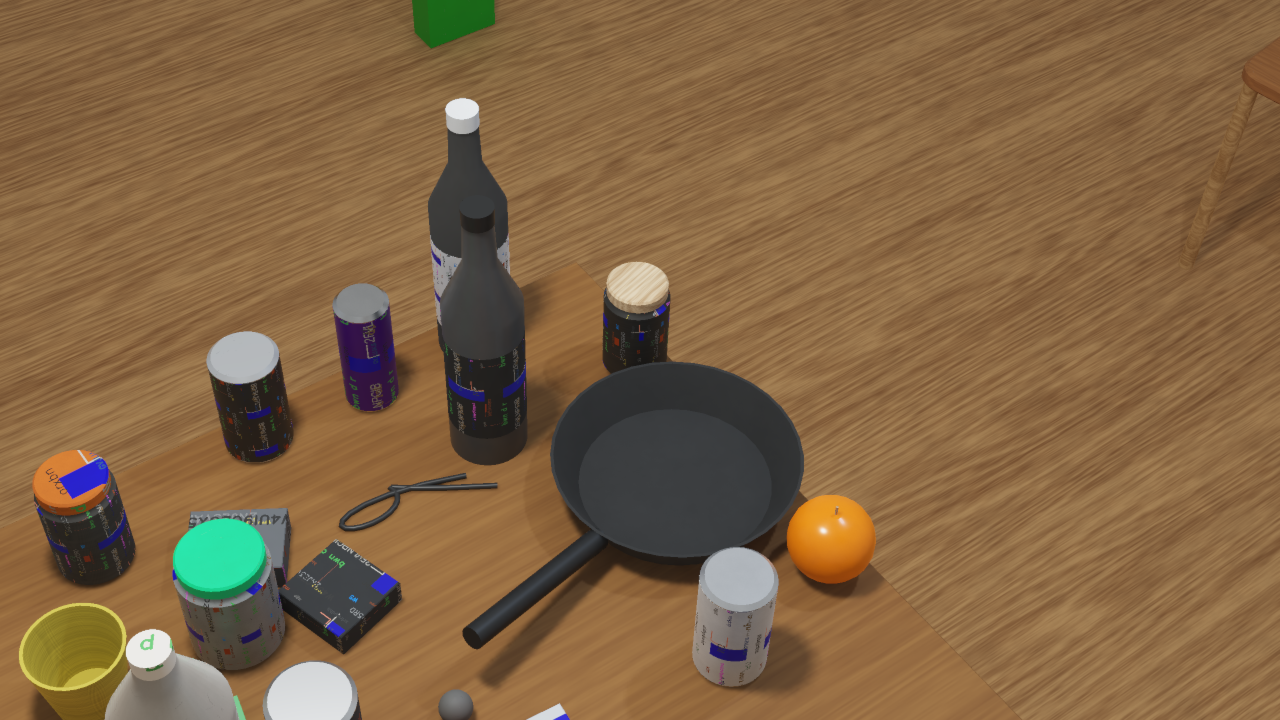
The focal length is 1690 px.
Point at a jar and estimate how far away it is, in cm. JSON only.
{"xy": [635, 316], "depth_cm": 164.5}
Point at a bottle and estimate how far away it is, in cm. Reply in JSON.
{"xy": [484, 345], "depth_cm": 151.3}
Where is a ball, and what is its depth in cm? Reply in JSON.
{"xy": [455, 705], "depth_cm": 142.1}
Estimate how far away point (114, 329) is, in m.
3.02
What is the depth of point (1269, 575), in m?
2.73
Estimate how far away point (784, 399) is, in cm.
295.7
